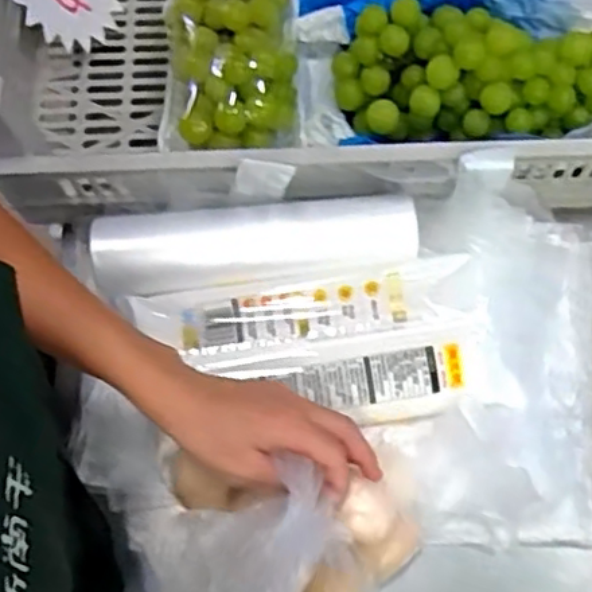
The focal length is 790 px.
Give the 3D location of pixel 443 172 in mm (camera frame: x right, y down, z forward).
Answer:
(117, -98, 628)

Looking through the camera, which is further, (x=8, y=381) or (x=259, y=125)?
(x=259, y=125)

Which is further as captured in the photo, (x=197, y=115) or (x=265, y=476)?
(x=197, y=115)

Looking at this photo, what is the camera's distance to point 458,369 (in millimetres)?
608

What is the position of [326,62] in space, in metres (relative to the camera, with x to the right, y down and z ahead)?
(0.028, -0.209, 0.717)

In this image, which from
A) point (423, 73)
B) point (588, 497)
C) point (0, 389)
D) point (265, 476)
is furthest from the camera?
point (423, 73)

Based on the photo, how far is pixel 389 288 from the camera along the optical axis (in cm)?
62.6

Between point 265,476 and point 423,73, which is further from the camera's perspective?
point 423,73

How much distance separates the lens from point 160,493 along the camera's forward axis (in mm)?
623

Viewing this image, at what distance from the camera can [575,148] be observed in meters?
0.612

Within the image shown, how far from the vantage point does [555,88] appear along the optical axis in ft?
2.053

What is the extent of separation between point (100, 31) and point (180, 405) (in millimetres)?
405

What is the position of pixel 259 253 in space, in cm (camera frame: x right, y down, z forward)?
(-3.0, -3.4, 64.4)

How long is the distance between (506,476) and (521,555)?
70mm

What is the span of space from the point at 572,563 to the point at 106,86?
0.570 m

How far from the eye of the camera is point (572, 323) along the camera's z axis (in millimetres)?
658

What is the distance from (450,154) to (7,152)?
1.117ft

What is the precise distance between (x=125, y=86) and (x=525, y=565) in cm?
53.7

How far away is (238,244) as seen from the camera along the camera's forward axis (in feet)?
2.116

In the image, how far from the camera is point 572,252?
0.675m

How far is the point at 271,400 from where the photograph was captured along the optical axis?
52.7 cm

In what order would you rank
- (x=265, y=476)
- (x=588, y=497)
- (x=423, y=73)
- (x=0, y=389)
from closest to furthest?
(x=0, y=389) → (x=265, y=476) → (x=588, y=497) → (x=423, y=73)

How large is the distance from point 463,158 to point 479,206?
0.077 meters
